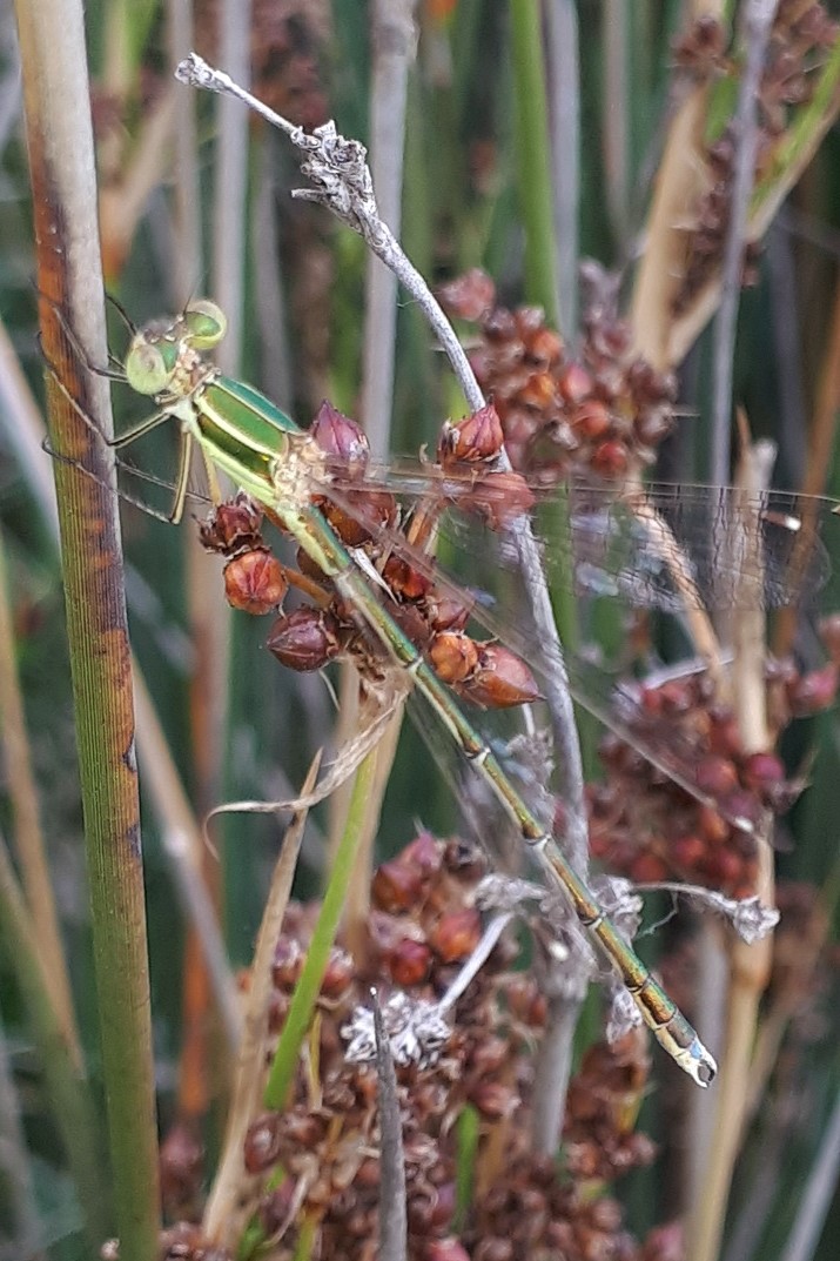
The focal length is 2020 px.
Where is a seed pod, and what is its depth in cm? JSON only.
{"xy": [499, 679], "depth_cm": 9.5}
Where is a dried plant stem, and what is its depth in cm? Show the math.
Location: (360, 210)
Edges: (195, 59), (586, 853)
Size in pixels = sqrt((586 - 195)**2 + (853 - 59)**2) = 885 px
True size ~ 3.9 cm
Distance from the camera = focal length * true size / size in pixels = 2020 * 3.9 / 885 = 8.9 cm
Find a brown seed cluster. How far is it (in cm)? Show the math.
Location: (397, 574)
Edges: (201, 536), (524, 662)
Size in pixels = sqrt((524 - 201)**2 + (662 - 536)**2) = 347 px
True size ~ 1.6 cm
Distance from the camera = focal length * true size / size in pixels = 2020 * 1.6 / 347 = 9.3 cm
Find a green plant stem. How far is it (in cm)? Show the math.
Location: (320, 940)
Edges: (274, 1107), (375, 749)
Size in pixels = sqrt((375 - 274)**2 + (1107 - 749)**2) = 372 px
True size ~ 1.8 cm
Distance from the camera = focal length * true size / size in pixels = 2020 * 1.8 / 372 = 9.8 cm
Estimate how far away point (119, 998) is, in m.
0.09
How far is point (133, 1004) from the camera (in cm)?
9.2
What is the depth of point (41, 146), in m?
0.08
